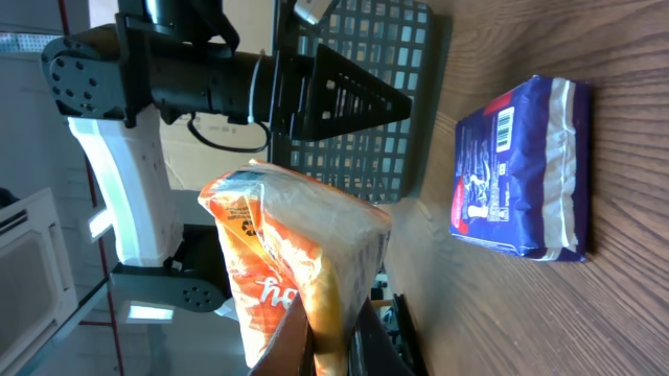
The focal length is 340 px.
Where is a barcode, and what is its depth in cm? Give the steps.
Location: (505, 118)
Opposite edges: (502, 151), (506, 108)
Size in pixels = √((506 − 502)² + (151 − 108)²) = 43 px
Actual size ≈ 3.3 cm
Distance = focal length × actual size ÷ size in pixels = 340 × 3.3 ÷ 43 = 26.1 cm
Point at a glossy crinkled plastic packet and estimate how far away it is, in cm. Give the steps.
Location: (521, 200)
Opposite edges: (517, 254), (527, 81)
Size in pixels = √((527 − 517)² + (254 − 81)²) = 173 px
Actual size ≈ 12.4 cm
Distance = focal length × actual size ÷ size in pixels = 340 × 12.4 ÷ 173 = 24.4 cm
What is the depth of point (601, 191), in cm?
23.3
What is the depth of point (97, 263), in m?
3.045
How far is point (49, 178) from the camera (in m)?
2.763
